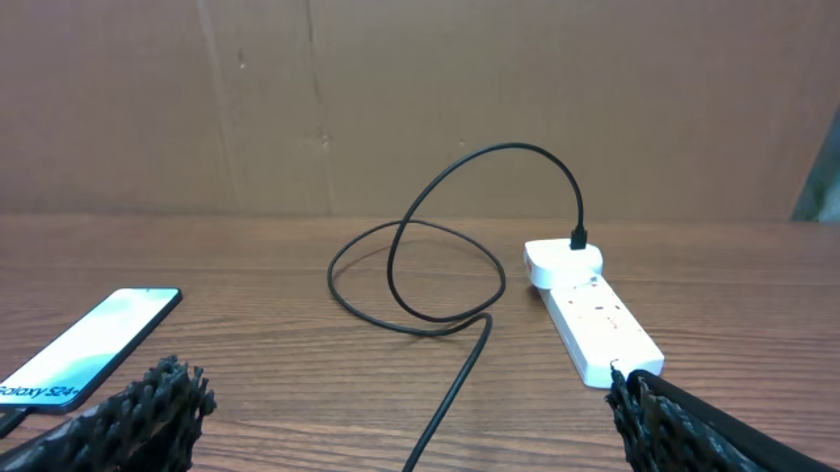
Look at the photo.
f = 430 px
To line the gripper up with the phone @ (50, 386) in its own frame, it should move 29.0 cm to the left and 17.7 cm down.
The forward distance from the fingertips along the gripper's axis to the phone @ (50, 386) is 18.0 cm.
